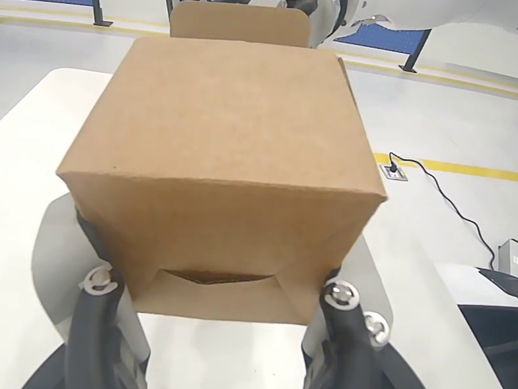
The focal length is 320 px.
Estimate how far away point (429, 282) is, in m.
0.364
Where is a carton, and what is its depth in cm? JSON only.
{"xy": [221, 150], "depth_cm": 8.2}
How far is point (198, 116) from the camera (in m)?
0.091
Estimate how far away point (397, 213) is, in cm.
45.0
